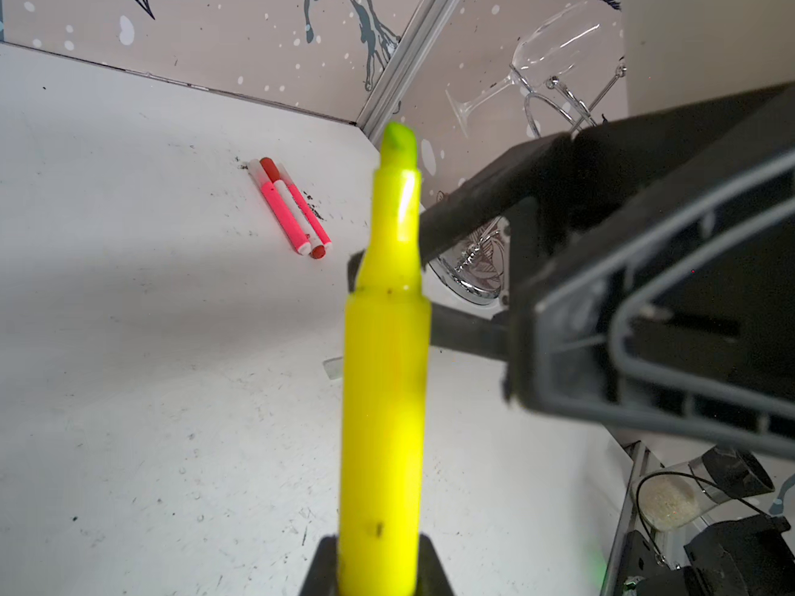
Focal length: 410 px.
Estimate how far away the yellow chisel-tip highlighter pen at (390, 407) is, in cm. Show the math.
True span: about 1.4 cm
Edge pixels: (342, 406), (425, 409)
Span in the image = sqrt((425 - 342)^2 + (409 - 406)^2) = 83 px
Depth = focal length * true span / span in the image = 410 * 1.4 / 83 = 6.9 cm
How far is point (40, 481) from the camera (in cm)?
21.0
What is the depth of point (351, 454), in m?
0.069
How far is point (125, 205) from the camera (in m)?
0.351
